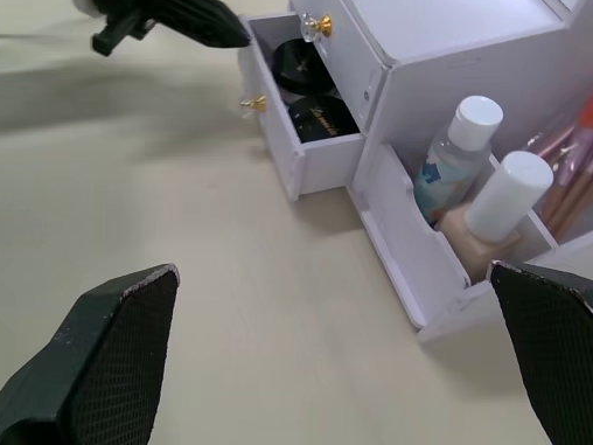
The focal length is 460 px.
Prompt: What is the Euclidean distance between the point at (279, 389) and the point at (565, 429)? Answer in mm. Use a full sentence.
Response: From the point at (279, 389) to the point at (565, 429) it is 206 millimeters.

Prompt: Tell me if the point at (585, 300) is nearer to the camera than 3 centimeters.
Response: no

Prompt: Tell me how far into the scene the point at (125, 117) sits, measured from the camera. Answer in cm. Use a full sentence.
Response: The z-distance from the camera to the point at (125, 117) is 36.5 centimeters.

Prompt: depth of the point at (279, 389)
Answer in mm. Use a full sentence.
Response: From where the picture was taken, the point at (279, 389) is about 264 millimeters away.

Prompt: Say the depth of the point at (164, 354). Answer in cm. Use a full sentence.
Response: The point at (164, 354) lies at roughly 9.0 centimeters from the camera.

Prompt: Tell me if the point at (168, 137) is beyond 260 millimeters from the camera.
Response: yes

